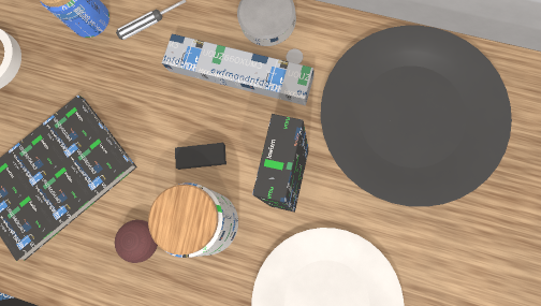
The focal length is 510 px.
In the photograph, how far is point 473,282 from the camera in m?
0.669

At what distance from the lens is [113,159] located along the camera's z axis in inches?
28.69

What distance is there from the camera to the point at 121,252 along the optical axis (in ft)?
2.212

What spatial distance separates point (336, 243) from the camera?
0.683 meters

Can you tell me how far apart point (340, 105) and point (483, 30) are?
0.717 metres

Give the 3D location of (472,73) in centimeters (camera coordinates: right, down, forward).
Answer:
(28.3, -11.1, 70.1)

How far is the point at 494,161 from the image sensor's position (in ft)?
2.199

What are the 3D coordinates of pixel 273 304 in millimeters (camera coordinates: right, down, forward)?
(4, 198, 682)

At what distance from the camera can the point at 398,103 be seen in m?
0.715

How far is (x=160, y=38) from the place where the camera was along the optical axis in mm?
776

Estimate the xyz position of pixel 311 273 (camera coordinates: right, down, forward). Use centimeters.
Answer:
(5.5, 15.9, 68.9)

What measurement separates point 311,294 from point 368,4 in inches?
33.31

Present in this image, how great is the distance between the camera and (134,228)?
2.221 ft

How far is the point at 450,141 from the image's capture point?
69.8 centimetres
